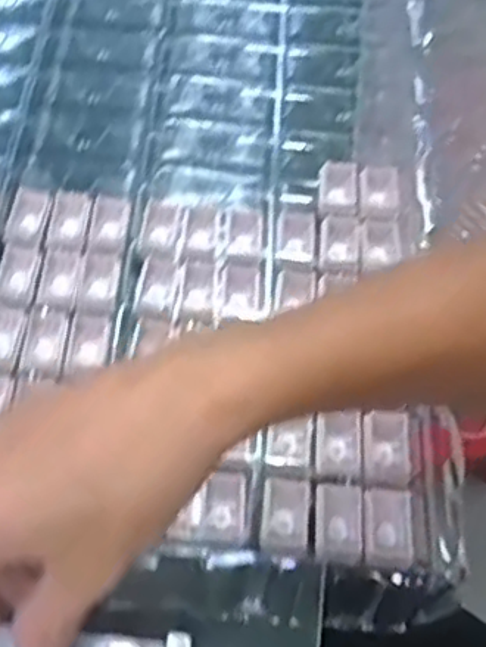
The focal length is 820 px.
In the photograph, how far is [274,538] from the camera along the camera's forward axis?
38.9 centimetres

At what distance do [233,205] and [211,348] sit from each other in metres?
0.230

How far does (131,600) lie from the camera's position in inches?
14.74

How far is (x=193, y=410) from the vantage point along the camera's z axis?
272 millimetres

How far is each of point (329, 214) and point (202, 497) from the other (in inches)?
7.63

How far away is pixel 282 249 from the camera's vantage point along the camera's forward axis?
48.4cm

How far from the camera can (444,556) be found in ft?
1.207

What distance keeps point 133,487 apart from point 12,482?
41mm

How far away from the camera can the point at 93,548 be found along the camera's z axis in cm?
28.2

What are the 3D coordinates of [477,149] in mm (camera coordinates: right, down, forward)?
(223, -165, 831)

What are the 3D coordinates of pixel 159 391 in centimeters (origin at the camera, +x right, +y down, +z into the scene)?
(-2.8, 2.3, 27.2)

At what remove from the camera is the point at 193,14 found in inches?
23.97

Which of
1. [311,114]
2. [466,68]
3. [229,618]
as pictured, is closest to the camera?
[229,618]

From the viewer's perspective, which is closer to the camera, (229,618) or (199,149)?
(229,618)

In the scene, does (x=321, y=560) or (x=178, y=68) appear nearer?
(x=321, y=560)

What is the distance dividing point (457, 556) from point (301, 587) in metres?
0.071

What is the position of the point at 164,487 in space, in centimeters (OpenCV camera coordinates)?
(-2.7, 5.6, 27.7)

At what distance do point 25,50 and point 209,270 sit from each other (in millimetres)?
226

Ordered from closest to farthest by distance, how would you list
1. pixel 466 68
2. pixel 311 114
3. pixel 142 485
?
pixel 142 485 < pixel 311 114 < pixel 466 68

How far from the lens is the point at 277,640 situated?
0.377 metres

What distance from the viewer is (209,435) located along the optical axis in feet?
0.897

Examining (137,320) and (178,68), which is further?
(178,68)

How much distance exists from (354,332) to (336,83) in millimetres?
342
